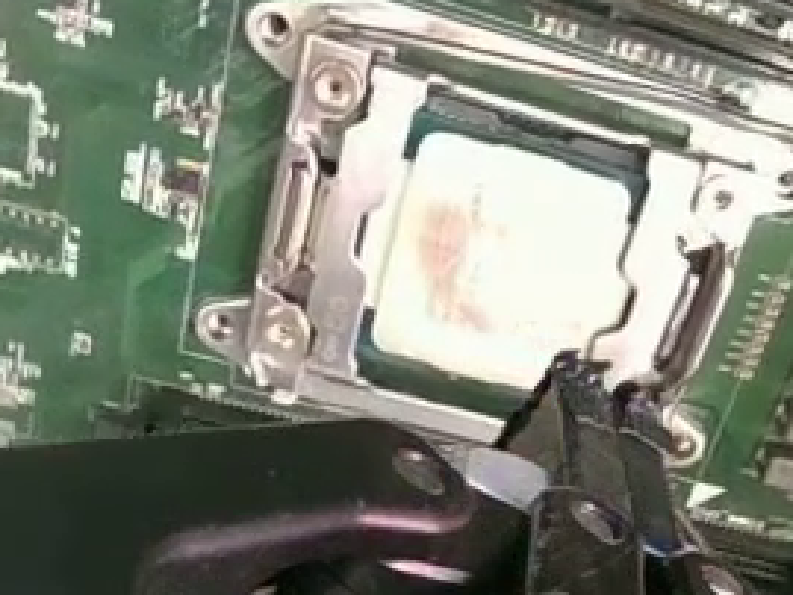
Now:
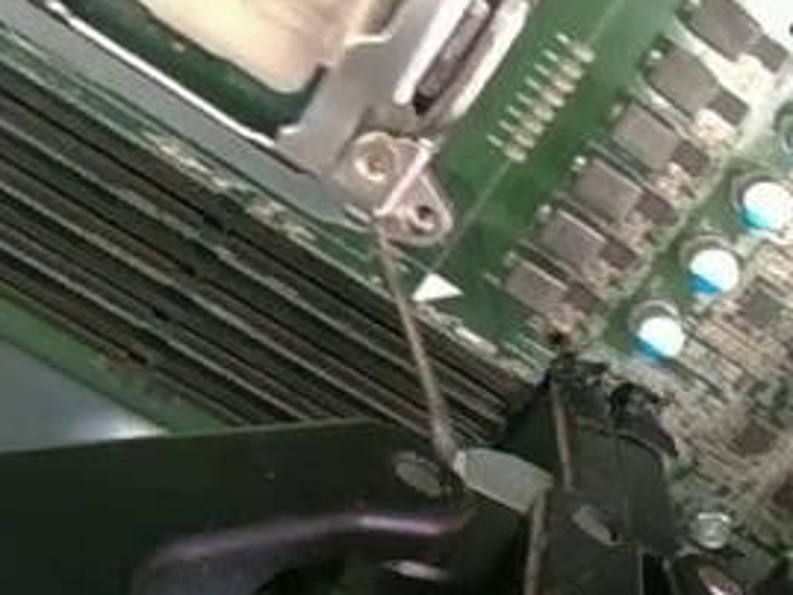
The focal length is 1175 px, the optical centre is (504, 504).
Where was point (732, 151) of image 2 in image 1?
out of view
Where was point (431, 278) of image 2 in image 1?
[698, 486]
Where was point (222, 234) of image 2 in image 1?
hidden
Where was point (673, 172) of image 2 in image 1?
out of view
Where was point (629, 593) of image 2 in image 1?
on the gripper
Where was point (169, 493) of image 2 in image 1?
on the gripper
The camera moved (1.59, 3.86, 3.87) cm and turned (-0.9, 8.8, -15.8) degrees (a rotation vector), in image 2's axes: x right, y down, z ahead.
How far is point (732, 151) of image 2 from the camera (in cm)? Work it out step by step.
Match in image 1: out of view, so can't triangulate
Depth ≈ 19.5 cm
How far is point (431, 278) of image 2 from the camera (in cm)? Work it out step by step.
Match in image 1: (698, 486)
Lens distortion: small
With the camera's turn undone = (698, 486) rotated by (0.9, -8.8, 15.8) degrees = (518, 496)
Parallax in y = 496 - 278 = 218 px
Pixels from centre = 496 - 504 = -8 px
Depth = (focal length * move down - pixels from centre * move ahead) / parallax = (1175 * 3.86 - (-8) * 3.87) / 218 = (4535.5 - (-30.96)) / 218 = 4566.46 / 218 = 20.9 cm
